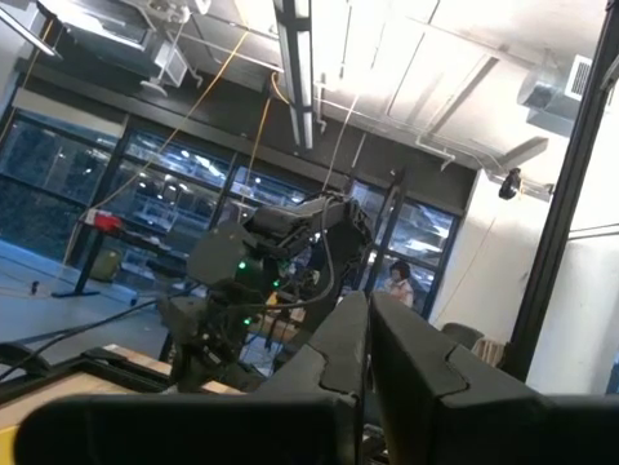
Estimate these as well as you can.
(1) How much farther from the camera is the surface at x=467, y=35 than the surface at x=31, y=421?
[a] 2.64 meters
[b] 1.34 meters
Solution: a
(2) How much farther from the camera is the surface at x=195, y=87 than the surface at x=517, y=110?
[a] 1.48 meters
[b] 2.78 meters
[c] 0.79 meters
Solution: a
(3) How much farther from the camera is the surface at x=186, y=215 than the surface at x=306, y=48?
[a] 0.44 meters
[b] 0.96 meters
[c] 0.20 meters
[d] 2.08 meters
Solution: d
